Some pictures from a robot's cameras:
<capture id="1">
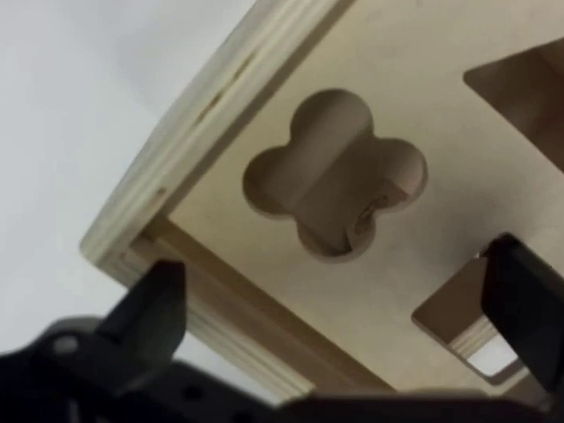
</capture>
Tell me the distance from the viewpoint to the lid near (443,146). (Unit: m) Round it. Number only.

0.15

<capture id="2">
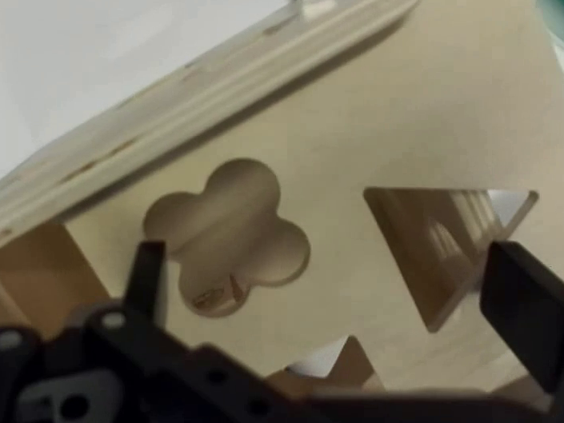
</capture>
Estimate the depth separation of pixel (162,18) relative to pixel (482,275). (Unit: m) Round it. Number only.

0.09

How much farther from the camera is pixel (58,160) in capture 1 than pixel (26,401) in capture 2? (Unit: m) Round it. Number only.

0.18

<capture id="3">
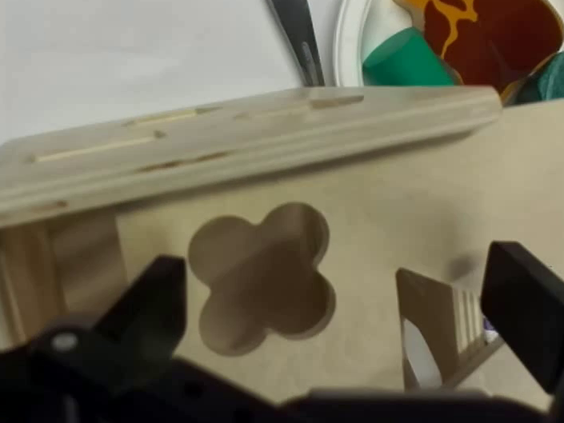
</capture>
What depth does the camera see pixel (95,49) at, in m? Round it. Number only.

0.25

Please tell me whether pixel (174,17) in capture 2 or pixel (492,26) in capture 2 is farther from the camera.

pixel (174,17) in capture 2

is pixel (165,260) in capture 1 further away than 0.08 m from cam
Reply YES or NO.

YES

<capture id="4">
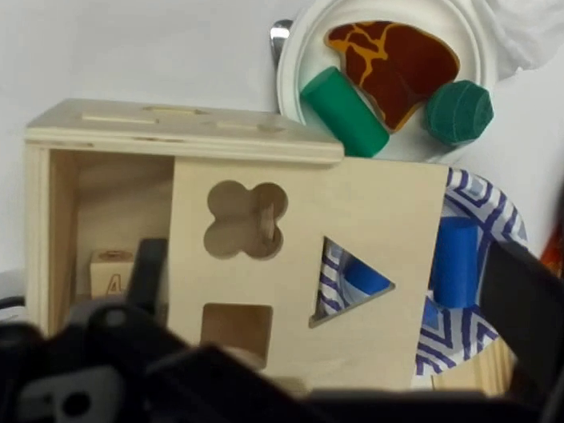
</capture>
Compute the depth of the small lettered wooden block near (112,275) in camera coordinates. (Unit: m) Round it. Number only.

0.36

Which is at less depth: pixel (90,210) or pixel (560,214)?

pixel (90,210)

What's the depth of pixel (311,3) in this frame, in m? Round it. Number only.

0.38

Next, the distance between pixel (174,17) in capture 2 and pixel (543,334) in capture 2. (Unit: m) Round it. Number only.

0.20

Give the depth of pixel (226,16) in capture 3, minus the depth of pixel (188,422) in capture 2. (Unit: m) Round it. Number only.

0.18

